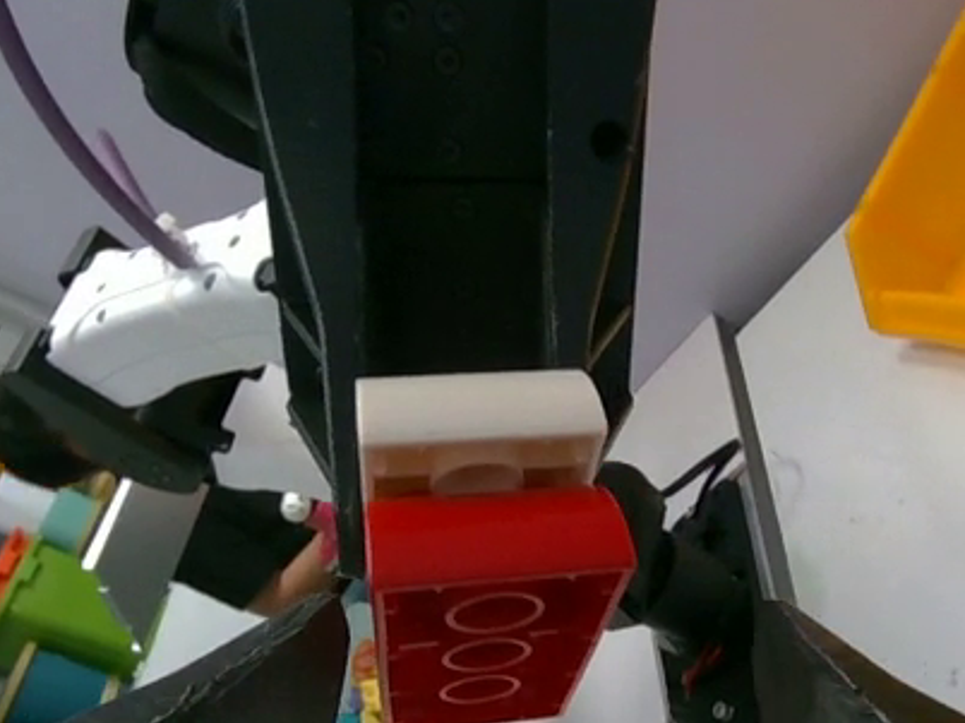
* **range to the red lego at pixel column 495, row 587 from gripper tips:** 35 millimeters
